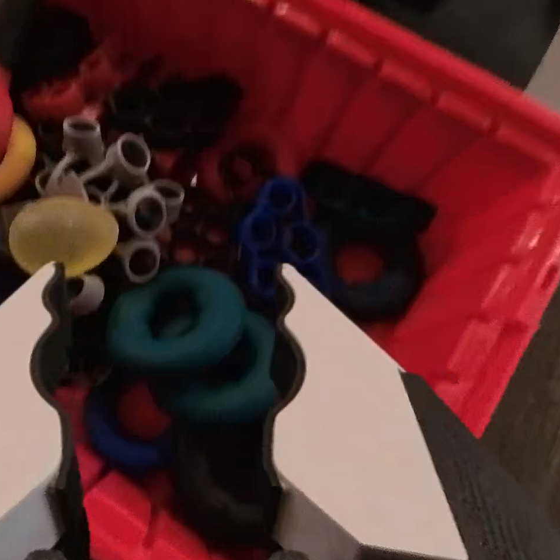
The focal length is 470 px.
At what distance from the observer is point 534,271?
0.24 meters

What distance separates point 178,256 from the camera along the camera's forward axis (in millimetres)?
287

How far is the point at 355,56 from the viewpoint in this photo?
261 millimetres

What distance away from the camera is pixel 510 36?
408mm

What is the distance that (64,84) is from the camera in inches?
10.42

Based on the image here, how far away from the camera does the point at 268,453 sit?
76 millimetres

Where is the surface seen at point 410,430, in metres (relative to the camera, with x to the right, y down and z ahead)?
(0.020, 0.026, 0.085)

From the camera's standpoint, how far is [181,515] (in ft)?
0.74

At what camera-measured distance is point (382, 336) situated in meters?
0.30

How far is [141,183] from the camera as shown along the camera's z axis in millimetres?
256
